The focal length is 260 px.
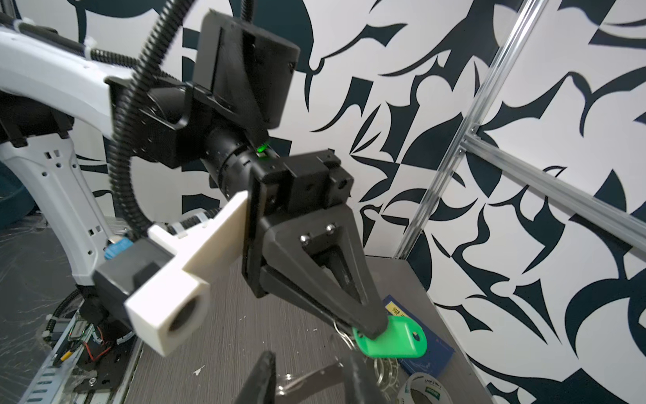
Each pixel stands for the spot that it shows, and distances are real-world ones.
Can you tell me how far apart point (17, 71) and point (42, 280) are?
0.436 meters

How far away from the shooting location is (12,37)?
0.833ft

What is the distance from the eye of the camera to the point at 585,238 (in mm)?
500

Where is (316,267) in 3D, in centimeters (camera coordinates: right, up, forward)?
(-0.4, -3.6, 15.3)

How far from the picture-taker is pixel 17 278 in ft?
1.569

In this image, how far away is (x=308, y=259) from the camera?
0.153m

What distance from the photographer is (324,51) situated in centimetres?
60.5

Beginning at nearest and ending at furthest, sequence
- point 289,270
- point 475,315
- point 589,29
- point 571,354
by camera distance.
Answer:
point 289,270, point 571,354, point 589,29, point 475,315

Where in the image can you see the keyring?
(392,338)

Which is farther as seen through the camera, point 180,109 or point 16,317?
point 16,317

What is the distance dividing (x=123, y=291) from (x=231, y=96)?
13.5cm

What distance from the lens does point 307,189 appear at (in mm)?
170

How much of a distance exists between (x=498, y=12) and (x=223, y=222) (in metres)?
0.800

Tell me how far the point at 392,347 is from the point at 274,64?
0.609 feet

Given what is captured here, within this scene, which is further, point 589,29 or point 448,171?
point 448,171

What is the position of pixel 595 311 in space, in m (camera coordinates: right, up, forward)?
(0.473, -0.179, 0.471)

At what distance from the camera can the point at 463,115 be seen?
2.486 ft

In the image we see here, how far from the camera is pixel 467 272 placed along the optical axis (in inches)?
28.16
